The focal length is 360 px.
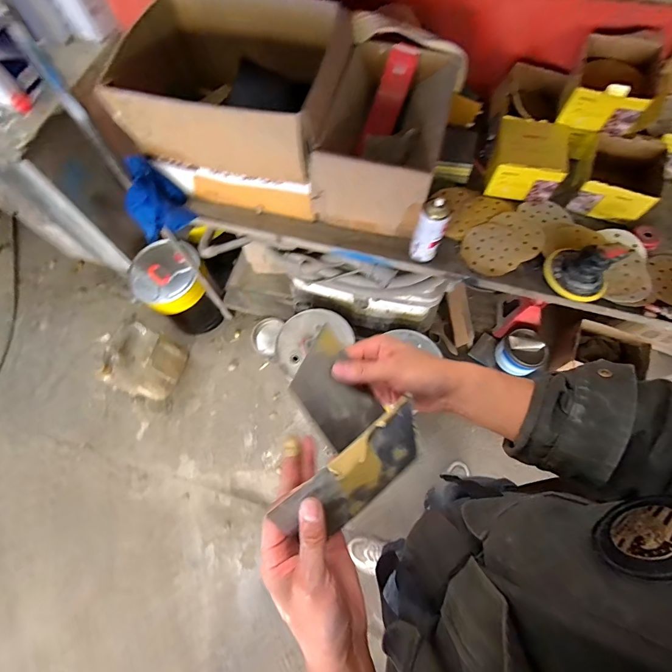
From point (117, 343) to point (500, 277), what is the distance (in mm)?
1219

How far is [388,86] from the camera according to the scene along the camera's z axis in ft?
2.80

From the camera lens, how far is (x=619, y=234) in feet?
2.92

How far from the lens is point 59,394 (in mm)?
1548

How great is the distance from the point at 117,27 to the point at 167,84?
1.004 feet

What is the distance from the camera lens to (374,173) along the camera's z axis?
73.0 centimetres

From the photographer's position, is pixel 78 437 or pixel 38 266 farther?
pixel 38 266

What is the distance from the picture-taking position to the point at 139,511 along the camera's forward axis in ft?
4.58

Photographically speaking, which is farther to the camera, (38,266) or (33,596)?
(38,266)

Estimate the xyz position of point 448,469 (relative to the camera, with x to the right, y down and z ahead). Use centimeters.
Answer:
(41.4, 49.0, 132.7)

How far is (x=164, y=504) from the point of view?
4.596 ft

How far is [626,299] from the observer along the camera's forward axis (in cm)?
82.9

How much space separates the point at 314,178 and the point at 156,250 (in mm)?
836

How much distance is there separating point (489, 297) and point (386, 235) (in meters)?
0.62

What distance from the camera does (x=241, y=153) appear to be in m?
0.80

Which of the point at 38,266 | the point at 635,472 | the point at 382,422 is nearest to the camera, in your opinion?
the point at 382,422

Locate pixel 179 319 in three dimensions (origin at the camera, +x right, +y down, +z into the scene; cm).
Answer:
(-65.7, -6.8, 151.6)

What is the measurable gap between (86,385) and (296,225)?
123.3 centimetres

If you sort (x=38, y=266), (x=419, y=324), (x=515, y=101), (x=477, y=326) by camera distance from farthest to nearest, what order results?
(x=38, y=266) > (x=477, y=326) > (x=419, y=324) > (x=515, y=101)

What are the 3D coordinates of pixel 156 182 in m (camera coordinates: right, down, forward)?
(-0.447, -0.382, 0.902)

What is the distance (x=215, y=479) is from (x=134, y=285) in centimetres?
80.8

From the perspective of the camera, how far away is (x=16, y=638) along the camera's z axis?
127.4 centimetres

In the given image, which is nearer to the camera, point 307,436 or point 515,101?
point 307,436
